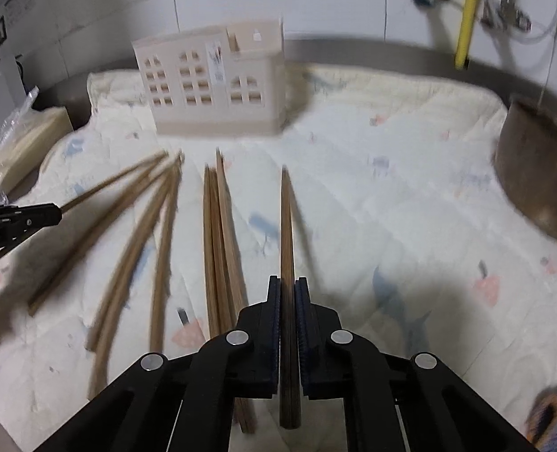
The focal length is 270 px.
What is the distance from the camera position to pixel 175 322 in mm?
163

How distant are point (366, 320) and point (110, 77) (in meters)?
0.537

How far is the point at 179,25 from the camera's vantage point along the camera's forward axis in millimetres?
347

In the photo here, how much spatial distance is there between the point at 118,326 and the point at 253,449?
0.119 meters

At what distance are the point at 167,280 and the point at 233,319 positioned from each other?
0.203 ft

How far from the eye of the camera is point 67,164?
13.03 inches

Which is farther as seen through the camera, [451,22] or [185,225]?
[451,22]

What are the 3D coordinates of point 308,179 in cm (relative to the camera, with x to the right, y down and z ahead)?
(2.9, -4.4, 26.0)

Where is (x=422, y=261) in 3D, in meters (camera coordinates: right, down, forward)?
(0.107, 0.027, 0.183)

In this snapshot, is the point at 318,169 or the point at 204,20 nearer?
the point at 318,169

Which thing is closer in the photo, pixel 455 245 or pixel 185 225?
pixel 455 245

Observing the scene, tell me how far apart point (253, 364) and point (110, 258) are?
19.6cm

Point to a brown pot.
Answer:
[552, 177]

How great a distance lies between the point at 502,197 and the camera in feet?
0.738

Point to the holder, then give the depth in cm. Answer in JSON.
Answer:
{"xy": [214, 88], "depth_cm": 28.6}

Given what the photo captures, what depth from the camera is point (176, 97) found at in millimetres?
307

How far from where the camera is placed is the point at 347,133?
1.067ft

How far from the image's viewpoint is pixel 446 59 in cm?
29.2

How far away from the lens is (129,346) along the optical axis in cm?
14.9
